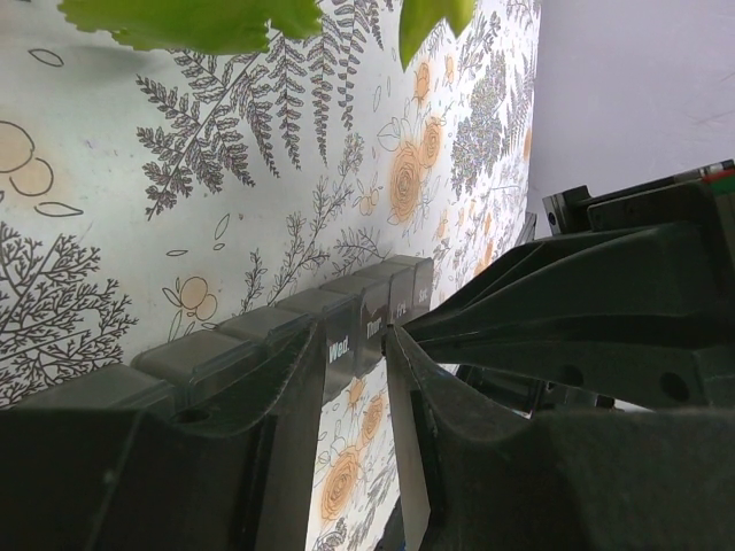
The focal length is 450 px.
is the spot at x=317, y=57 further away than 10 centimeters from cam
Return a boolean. true
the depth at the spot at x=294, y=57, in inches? That's 6.0 inches.
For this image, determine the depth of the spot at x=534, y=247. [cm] 18.7 centimeters or so.
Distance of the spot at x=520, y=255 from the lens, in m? Roughly 0.194 meters from the viewpoint.
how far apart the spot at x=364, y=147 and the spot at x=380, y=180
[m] About 0.024 meters apart.
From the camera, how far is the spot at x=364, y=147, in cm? It's about 20.6 centimeters away.
